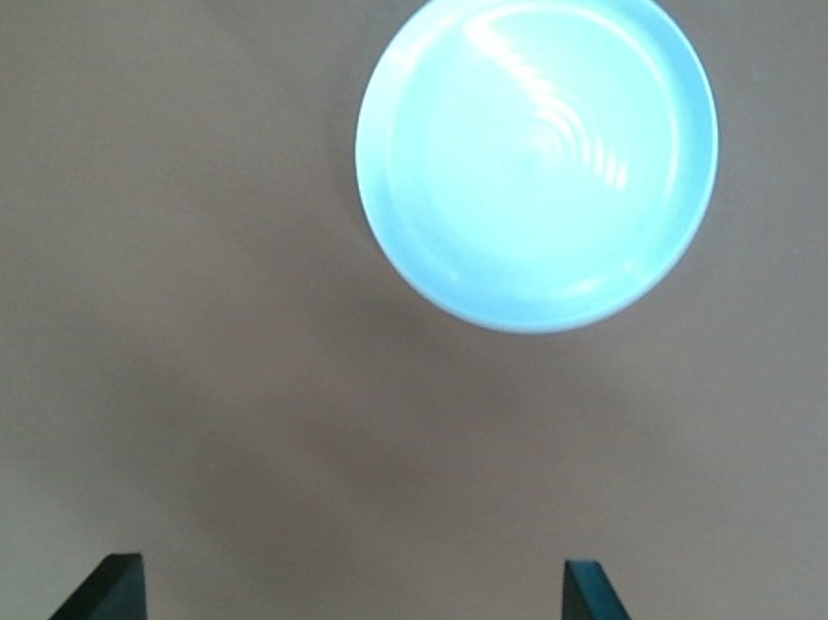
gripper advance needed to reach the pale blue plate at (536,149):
227 millimetres
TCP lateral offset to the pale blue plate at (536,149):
81 millimetres right
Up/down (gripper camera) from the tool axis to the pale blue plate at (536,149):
up
